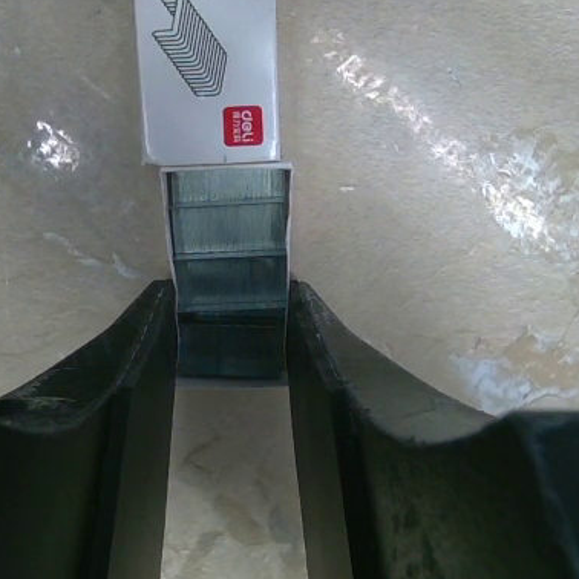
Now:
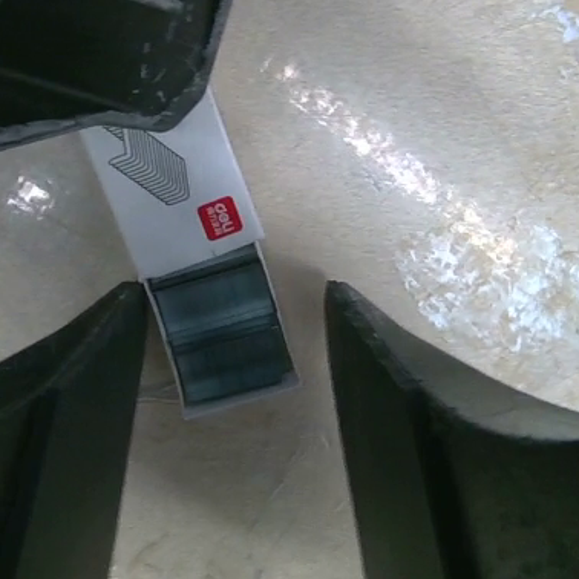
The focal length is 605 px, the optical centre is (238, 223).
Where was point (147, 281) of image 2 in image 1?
moved
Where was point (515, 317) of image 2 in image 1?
out of view
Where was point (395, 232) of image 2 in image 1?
[476, 132]
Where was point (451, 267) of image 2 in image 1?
[531, 173]
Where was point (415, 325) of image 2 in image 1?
[487, 233]
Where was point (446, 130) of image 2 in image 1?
[537, 25]
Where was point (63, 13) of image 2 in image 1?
moved
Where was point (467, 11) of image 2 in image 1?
out of view
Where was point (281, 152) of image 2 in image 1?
[360, 41]
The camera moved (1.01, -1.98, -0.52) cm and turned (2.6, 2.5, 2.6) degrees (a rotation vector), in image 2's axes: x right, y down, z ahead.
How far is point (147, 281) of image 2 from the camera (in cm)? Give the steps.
In image 1: it moved, so can't triangulate
Depth by eye ≈ 13.8 cm
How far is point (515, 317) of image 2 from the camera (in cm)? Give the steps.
In image 1: out of view, so can't triangulate
Depth by eye ≈ 15.8 cm
